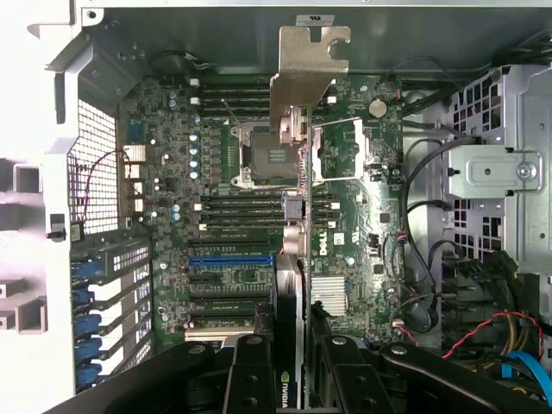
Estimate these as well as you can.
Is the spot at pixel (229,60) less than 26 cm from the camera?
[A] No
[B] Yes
A
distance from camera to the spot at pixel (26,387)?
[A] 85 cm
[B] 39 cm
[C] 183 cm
B
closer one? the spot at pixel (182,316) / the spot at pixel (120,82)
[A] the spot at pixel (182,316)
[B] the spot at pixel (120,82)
B
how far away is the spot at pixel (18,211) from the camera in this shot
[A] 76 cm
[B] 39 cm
B
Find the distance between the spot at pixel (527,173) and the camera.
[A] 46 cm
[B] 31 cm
B
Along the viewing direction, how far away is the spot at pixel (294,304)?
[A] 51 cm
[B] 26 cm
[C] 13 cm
C
